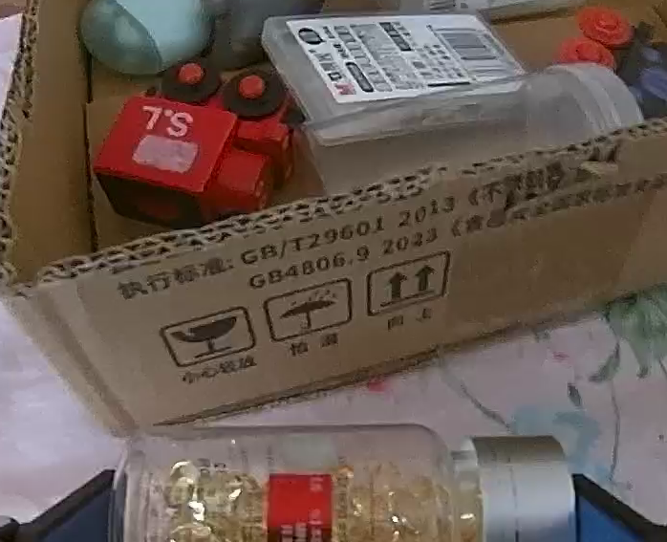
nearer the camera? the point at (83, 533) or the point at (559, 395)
The point at (83, 533)
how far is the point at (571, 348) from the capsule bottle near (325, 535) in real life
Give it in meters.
0.118 m
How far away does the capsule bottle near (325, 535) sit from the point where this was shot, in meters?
0.118 m
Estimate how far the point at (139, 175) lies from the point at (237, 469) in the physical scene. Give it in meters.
0.101 m
